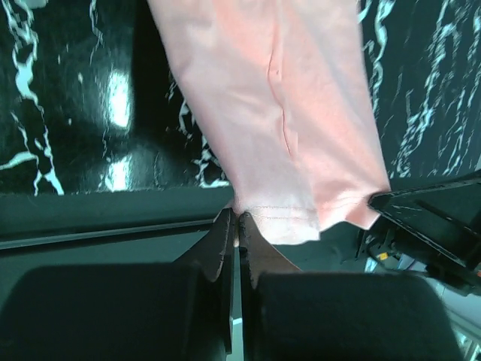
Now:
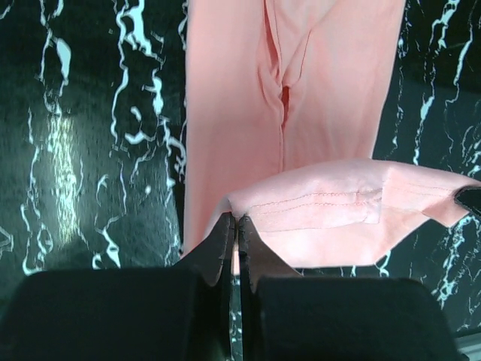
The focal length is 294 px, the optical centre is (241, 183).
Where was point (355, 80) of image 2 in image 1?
out of view
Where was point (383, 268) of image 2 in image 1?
[378, 61]
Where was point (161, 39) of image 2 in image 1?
out of view
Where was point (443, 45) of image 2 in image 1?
out of view
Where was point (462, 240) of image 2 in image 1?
[442, 56]
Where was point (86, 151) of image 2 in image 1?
out of view
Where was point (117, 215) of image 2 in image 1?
out of view
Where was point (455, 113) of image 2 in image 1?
out of view
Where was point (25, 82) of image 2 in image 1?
out of view
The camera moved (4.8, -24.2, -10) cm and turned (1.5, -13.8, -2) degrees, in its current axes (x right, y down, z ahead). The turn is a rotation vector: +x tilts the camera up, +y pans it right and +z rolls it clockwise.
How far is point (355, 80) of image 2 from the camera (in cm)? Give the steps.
Match in image 1: out of view, so can't triangulate
Estimated depth: about 29.6 cm
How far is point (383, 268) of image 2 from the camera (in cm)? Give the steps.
Match in image 1: (378, 61)
Lens distortion: small
With the camera's turn undone = (378, 61) rotated by (-1.5, 13.8, 2) degrees = (480, 58)
Shift in y = 58 - 268 = -210 px
Pixels from centre = 58 - 183 = -125 px
Depth = (focal length * move down - pixels from centre * move ahead) / shift = (294 * (-24.2) - (-125) * (-10)) / (-210) = (-7114.8 - 1250) / (-210) = -8364.8 / (-210) = 39.8 cm
